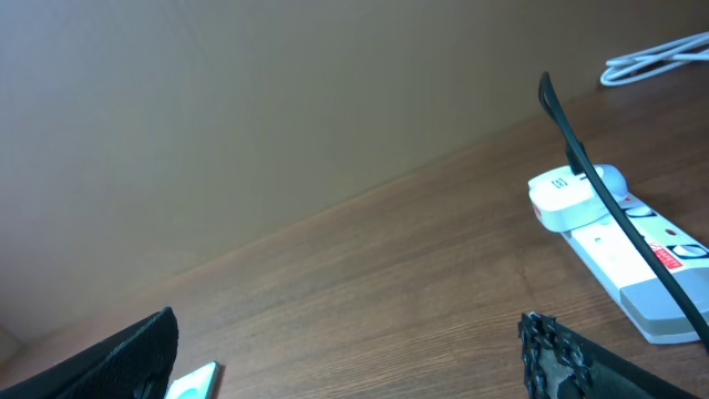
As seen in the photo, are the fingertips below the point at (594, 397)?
no
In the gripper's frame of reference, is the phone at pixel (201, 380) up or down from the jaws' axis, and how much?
0.283 metres down
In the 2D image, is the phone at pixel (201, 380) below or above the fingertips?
below
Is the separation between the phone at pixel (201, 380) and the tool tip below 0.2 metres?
no
